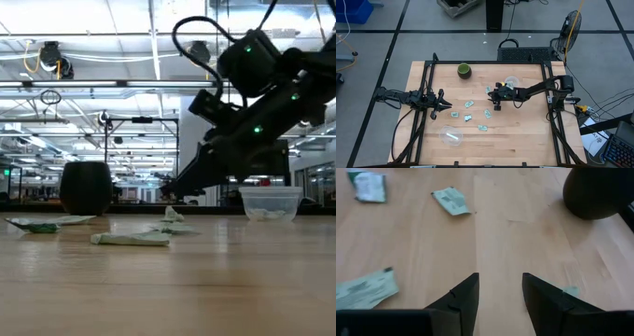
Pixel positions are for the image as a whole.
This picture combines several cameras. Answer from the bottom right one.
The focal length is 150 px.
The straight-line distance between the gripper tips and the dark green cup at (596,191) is twenty-one centimetres.
